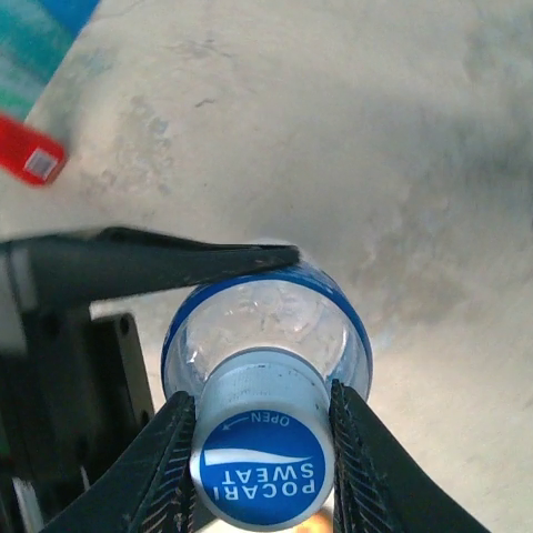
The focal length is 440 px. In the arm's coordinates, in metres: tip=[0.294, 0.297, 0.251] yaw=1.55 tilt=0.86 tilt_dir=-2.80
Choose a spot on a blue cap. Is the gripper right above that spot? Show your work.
Blue cap: pixel (260, 472)
Going straight down, the gripper lands at: (396, 404)
Error right in the picture ≈ 0.005 m (measured parallel to the ground, though from here the point appears left of the landing spot)
Error up in the picture ≈ -0.010 m
Picture right, in the arm's axes = (cos(yaw), sin(yaw)) = (cos(1.55), sin(1.55)) = (0.021, 1.000)
Picture up, in the arm's axes = (-sin(yaw), cos(yaw)) = (-1.000, 0.021)
Move = error right × picture right + error up × picture up = 0.005 × (0.021, 1.000) + (-0.010) × (-1.000, 0.021) = (0.010, 0.005) m
Goal = tip + move = (0.294, 0.297) + (0.010, 0.005) = (0.304, 0.302) m
Length of the move = √(0.010² + 0.005²) = 0.011 m
Lined up (within 0.02 m)? 0.011 < 0.02, so yes
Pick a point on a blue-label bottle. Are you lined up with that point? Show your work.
Blue-label bottle: pixel (269, 333)
Going straight down, the gripper lands at: (396, 404)
Error right in the picture ≈ -0.008 m
Error up in the picture ≈ 0.021 m
Picture right, in the arm's axes = (cos(yaw), sin(yaw)) = (cos(1.55), sin(1.55)) = (0.021, 1.000)
Picture up, in the arm's axes = (-sin(yaw), cos(yaw)) = (-1.000, 0.021)
Move = error right × picture right + error up × picture up = -0.008 × (0.021, 1.000) + 0.021 × (-1.000, 0.021) = (-0.021, -0.008) m
Goal = tip + move = (0.294, 0.297) + (-0.021, -0.008) = (0.273, 0.289) m
Length of the move = √((-0.021)² + (-0.008)²) = 0.022 m
Lined up (within 0.02 m)? 0.022 ≥ 0.02, so no
